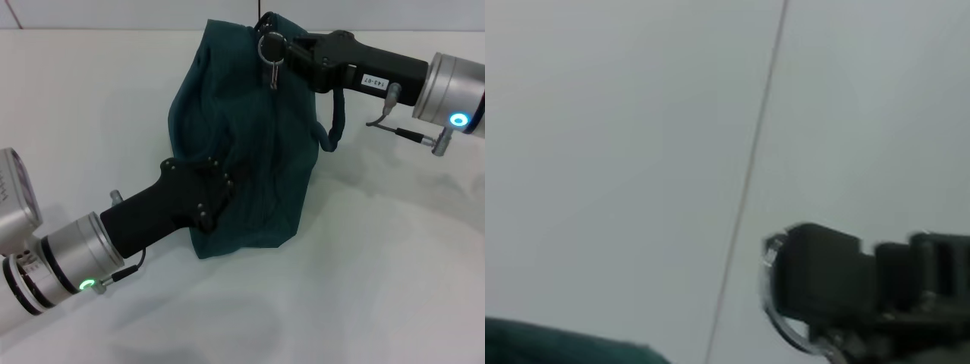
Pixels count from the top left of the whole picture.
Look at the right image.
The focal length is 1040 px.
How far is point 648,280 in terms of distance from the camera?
0.61m

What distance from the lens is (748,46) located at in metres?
0.67

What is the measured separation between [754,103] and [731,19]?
5.7 cm

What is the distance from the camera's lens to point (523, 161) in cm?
53.1

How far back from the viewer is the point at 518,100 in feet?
1.72

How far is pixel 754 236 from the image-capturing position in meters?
0.69

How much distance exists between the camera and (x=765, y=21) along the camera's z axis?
0.68m

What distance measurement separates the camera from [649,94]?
0.60m

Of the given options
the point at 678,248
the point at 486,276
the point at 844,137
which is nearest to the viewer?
the point at 486,276

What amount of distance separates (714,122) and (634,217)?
0.09 metres

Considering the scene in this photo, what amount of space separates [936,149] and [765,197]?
0.25 metres

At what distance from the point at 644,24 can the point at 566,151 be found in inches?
3.53

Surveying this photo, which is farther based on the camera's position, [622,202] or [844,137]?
[844,137]

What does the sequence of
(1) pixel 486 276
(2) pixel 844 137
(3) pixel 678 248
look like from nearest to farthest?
1. (1) pixel 486 276
2. (3) pixel 678 248
3. (2) pixel 844 137

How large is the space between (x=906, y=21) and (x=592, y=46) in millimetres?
340

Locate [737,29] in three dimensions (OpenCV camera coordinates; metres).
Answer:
(0.006, -0.095, 0.655)

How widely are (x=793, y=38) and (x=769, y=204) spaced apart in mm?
112

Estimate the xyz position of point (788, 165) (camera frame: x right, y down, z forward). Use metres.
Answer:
(0.042, -0.012, 0.714)

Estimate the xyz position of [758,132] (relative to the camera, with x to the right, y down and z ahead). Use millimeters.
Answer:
(21, -33, 684)

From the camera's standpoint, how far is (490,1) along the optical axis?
0.51 m

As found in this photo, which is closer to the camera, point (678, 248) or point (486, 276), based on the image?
point (486, 276)

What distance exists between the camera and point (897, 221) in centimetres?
84.7
